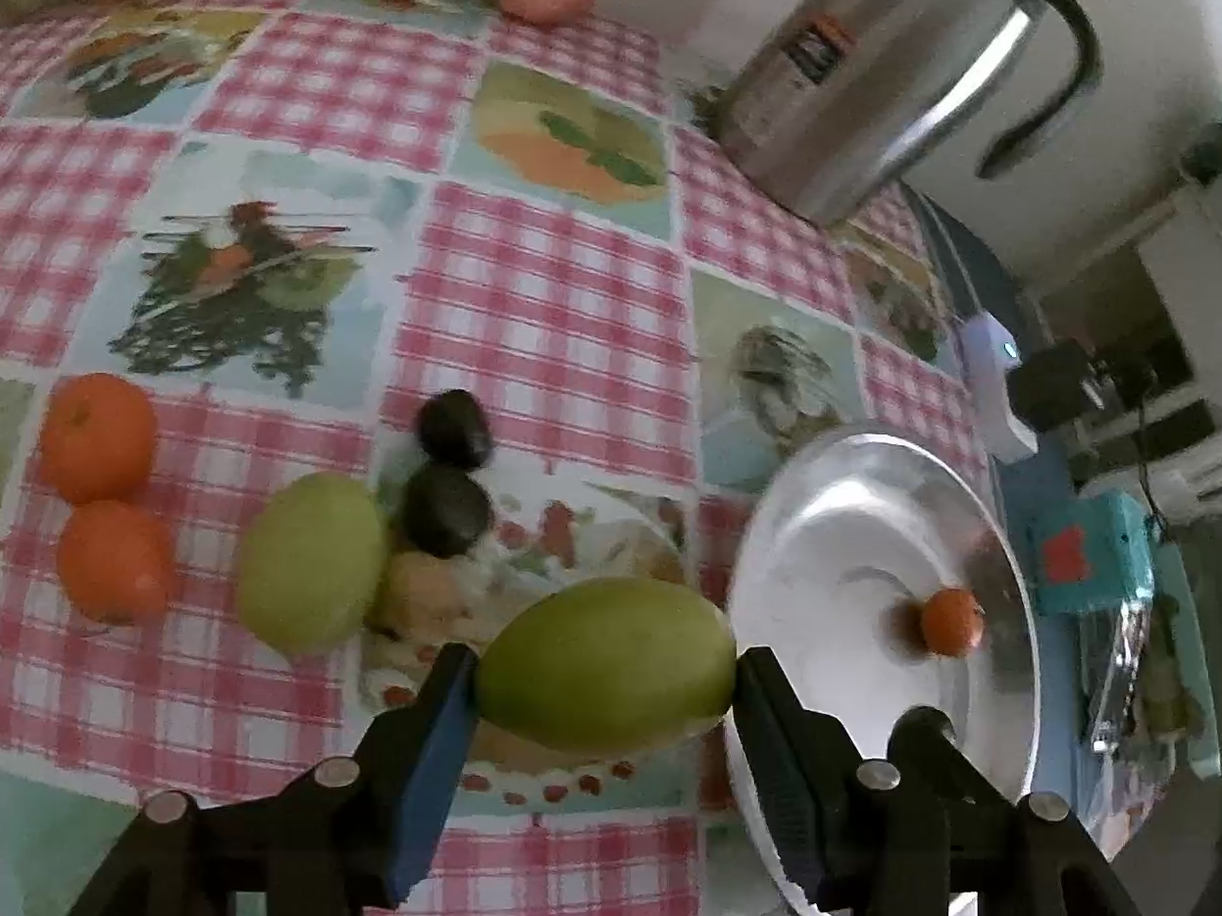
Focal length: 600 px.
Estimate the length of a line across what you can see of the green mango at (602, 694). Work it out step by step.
Real size ≈ 3.5 cm
Opposite edges: (585, 581), (612, 761)
Size in pixels = √((612 − 585)² + (761 − 581)²) = 182 px
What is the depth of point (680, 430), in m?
0.25
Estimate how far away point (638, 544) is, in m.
0.22
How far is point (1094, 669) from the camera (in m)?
0.36
